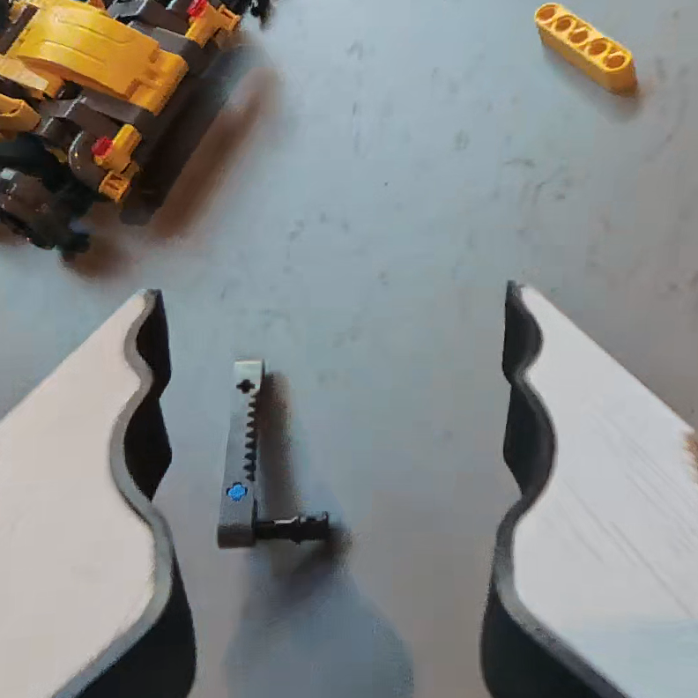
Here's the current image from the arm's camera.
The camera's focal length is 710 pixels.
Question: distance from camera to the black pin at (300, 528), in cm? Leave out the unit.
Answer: 16.0

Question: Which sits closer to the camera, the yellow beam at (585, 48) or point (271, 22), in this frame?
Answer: yellow beam at (585, 48)

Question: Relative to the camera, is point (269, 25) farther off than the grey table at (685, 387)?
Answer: Yes.

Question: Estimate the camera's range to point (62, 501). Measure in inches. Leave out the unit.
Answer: 3.3

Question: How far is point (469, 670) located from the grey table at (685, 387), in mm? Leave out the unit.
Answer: 71

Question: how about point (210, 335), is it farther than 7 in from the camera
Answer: Yes.

